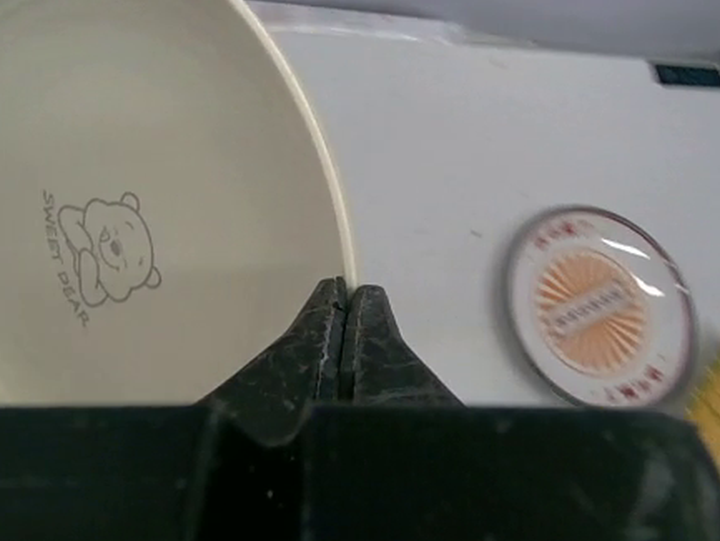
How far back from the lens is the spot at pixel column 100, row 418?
approximately 35 mm
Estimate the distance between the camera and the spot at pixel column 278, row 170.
approximately 164 mm
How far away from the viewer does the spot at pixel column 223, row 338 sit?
approximately 184 mm
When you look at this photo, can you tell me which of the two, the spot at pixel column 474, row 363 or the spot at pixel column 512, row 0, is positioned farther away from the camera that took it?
the spot at pixel column 512, row 0
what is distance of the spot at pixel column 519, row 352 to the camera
approximately 585 mm
